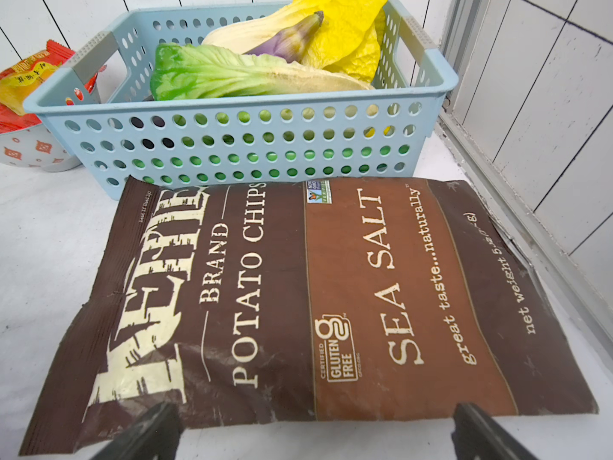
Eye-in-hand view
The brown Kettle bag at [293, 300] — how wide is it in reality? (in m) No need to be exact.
0.15

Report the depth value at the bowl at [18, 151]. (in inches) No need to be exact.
9

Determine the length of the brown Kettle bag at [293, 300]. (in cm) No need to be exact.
30

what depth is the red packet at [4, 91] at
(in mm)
256

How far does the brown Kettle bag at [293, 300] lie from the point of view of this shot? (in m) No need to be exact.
0.16

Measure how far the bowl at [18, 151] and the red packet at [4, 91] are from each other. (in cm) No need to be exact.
7

